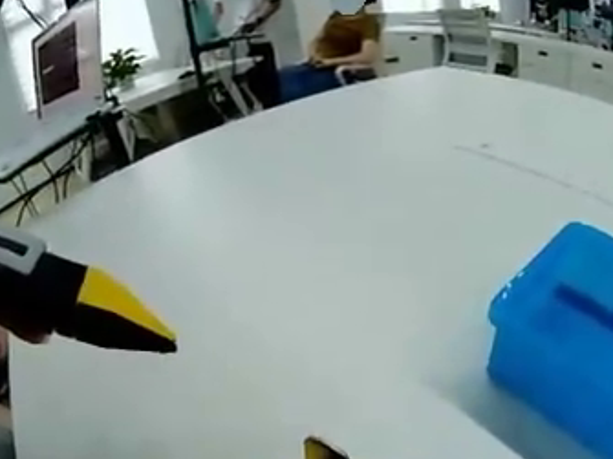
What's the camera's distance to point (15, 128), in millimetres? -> 3149
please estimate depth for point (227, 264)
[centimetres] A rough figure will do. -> 33
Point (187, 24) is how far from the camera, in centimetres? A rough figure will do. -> 166
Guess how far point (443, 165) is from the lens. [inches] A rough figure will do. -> 17
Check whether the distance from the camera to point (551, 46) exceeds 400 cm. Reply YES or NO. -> NO
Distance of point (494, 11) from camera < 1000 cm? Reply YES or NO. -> YES
